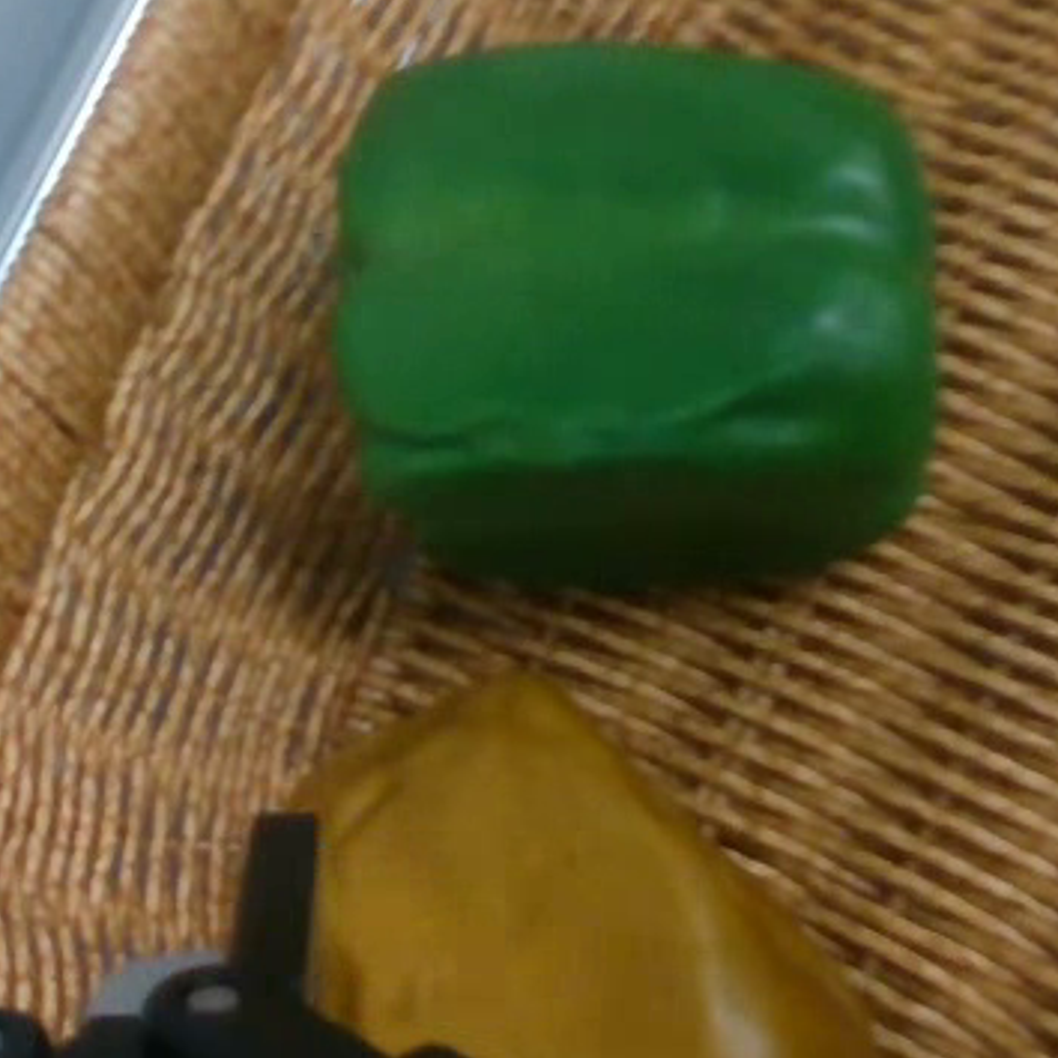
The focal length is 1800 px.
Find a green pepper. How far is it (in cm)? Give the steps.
Pixel: (632, 306)
Edges: (336, 316), (933, 316)
Span in the image = 933 - 336 = 597 px
True span ~ 7.8 cm
Distance from the camera = focal length * true span / span in the image = 1800 * 7.8 / 597 = 23.5 cm
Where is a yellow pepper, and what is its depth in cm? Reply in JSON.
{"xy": [575, 948], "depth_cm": 22.3}
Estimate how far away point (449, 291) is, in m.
0.239
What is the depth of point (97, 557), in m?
0.292
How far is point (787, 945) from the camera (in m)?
0.229
